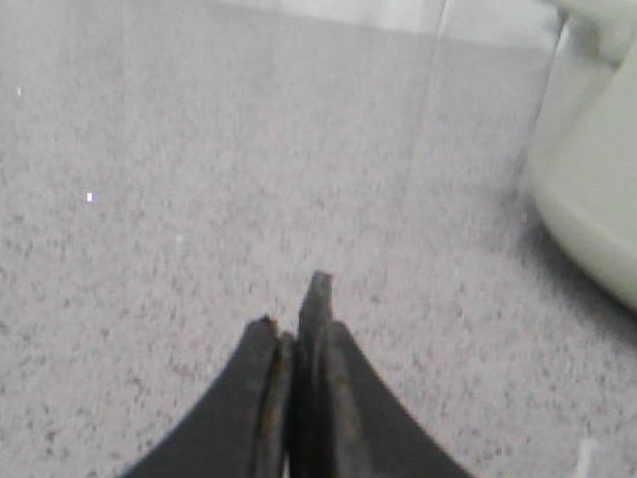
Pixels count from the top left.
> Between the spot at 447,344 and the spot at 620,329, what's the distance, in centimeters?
7.7 centimetres.
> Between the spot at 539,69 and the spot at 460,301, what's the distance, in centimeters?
44.5 centimetres.
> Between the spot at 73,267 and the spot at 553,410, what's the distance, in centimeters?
17.8 centimetres.
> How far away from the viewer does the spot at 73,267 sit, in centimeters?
28.9 centimetres.
